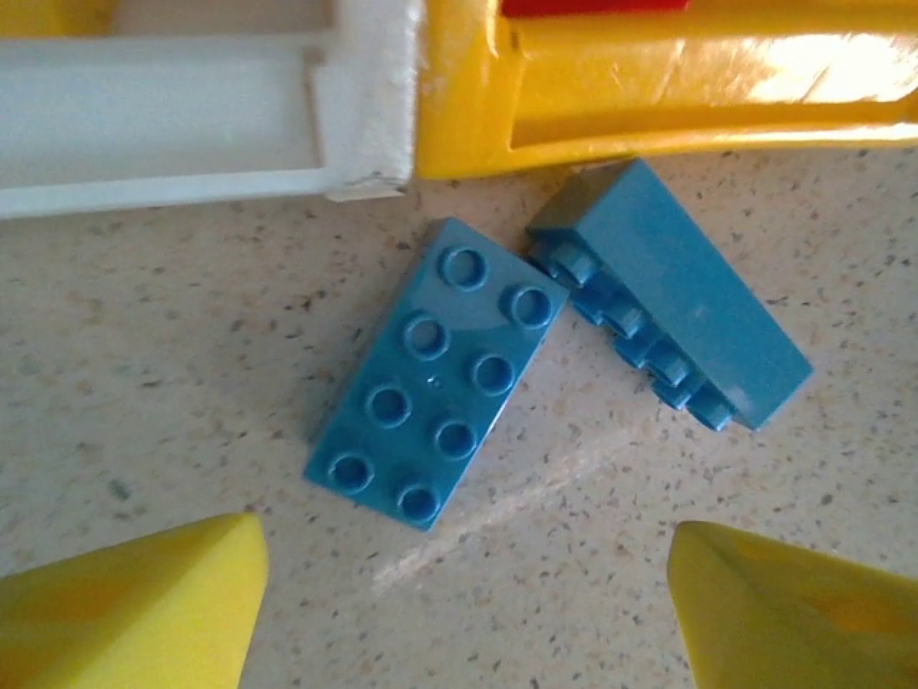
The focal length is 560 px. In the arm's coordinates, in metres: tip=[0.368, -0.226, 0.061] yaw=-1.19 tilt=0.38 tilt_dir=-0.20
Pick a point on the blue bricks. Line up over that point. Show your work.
Blue bricks: at (431, 388)
Going straight down, the gripper lands at: (438, 480)
Offset right in the picture: about -0.001 m
Offset up in the picture: about 0.021 m
Picture right, in the arm's axes = (cos(yaw), sin(yaw)) = (cos(-1.19), sin(-1.19)) = (0.372, -0.928)
Picture up, in the arm's axes = (-sin(yaw), cos(yaw)) = (0.928, 0.372)
Move = offset right * picture right + offset up * picture up = -0.001 * (0.372, -0.928) + 0.021 * (0.928, 0.372) = (0.019, 0.009) m
Target = tip + move = (0.368, -0.226) + (0.019, 0.009) = (0.387, -0.217) m
Length of the move = sqrt(0.019^2 + 0.009^2) = 0.021 m
Lined up before the move (within 0.02 m)? 0.021 >= 0.02, so no
